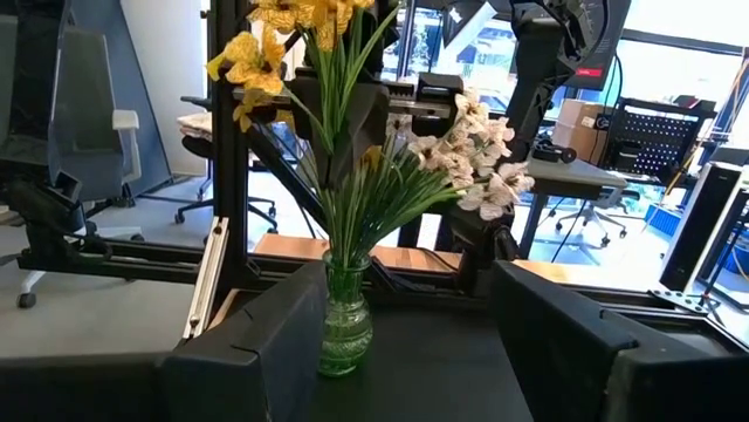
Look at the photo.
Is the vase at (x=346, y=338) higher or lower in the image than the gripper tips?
Lower
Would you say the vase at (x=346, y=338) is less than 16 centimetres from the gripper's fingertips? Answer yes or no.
No
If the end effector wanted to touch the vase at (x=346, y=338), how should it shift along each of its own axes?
4.6 centimetres left, 20.1 centimetres down and 22.0 centimetres forward
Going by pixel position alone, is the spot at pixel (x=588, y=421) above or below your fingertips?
Below
